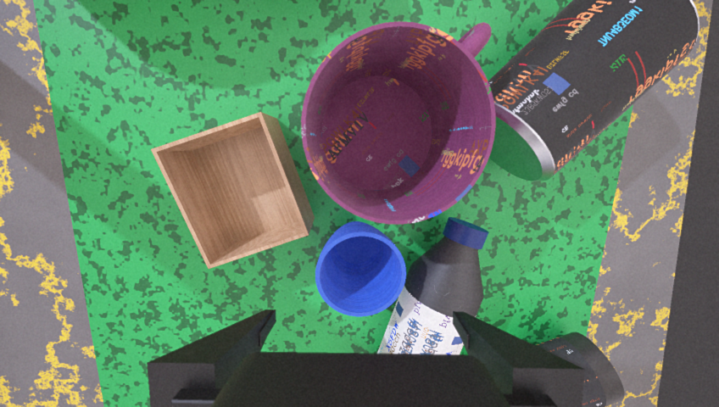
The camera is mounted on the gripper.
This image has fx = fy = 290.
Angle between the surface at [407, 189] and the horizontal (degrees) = 88 deg
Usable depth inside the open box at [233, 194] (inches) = 1.7 inches
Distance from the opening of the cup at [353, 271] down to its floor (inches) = 2.3 inches
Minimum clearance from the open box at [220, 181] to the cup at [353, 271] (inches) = 0.5 inches
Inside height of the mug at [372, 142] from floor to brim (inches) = 3.4 inches
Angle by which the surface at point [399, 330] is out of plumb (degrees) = 26 deg
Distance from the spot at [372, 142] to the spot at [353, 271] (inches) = 4.1 inches
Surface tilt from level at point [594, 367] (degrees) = 47 deg
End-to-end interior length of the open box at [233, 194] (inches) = 3.0 inches
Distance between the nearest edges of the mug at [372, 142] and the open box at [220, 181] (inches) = 0.9 inches
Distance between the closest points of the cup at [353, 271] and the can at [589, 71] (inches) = 3.8 inches
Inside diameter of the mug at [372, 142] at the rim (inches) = 3.5 inches
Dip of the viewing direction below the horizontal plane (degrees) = 78 deg
